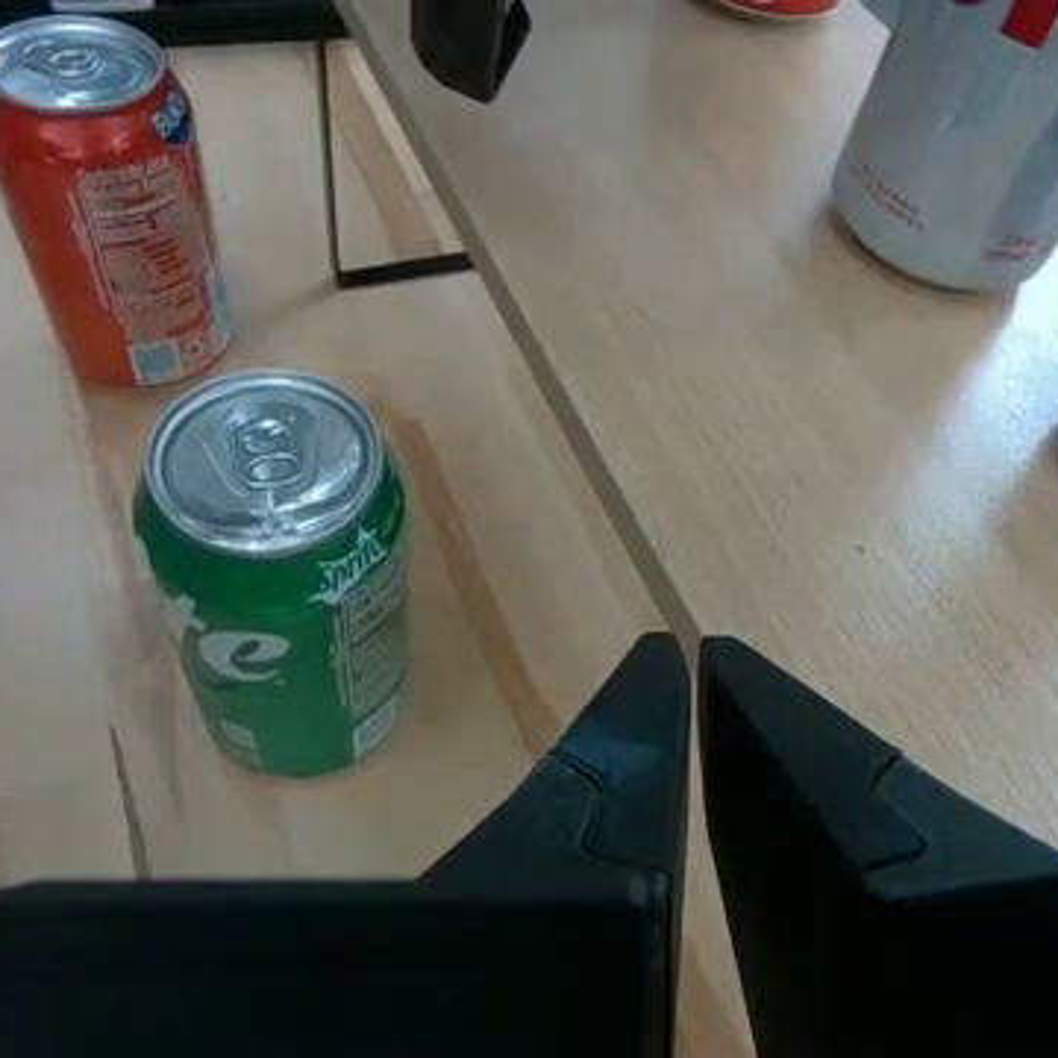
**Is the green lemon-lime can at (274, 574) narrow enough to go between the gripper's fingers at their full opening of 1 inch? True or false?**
false

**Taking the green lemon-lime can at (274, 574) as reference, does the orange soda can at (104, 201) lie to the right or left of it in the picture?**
left

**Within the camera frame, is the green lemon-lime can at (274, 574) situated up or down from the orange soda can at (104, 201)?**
down

